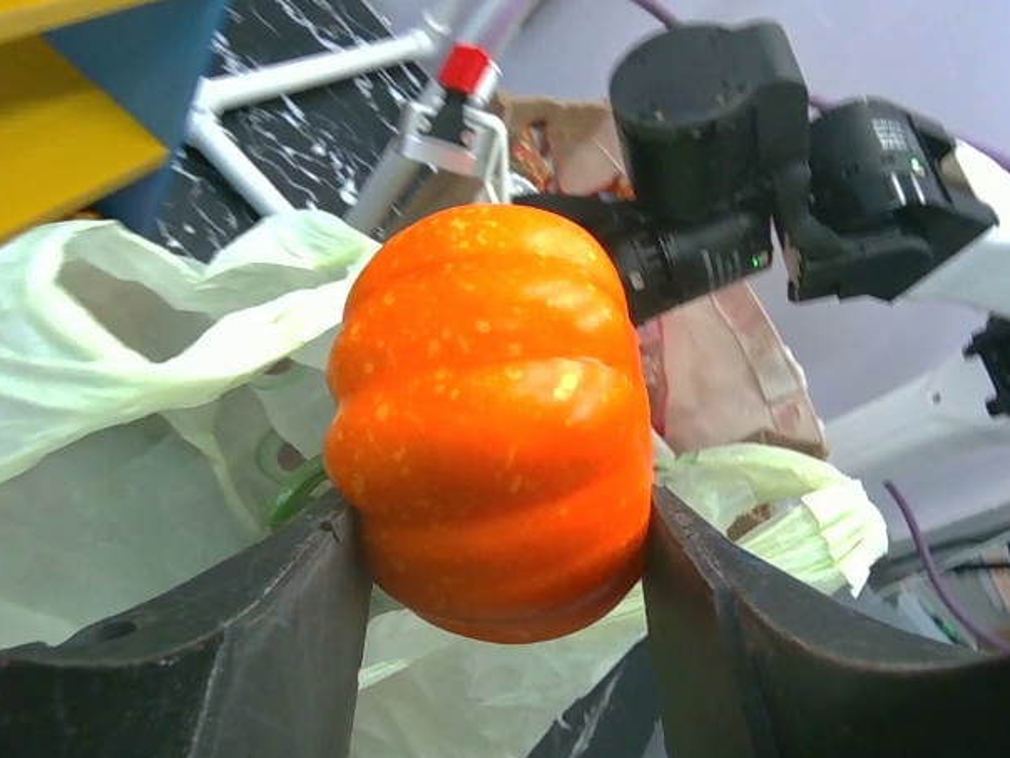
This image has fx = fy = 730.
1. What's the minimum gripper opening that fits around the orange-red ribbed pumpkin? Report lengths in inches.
2.1 inches.
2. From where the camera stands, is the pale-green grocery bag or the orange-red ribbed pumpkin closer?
The orange-red ribbed pumpkin.
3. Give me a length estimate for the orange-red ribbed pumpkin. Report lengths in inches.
3.0 inches.
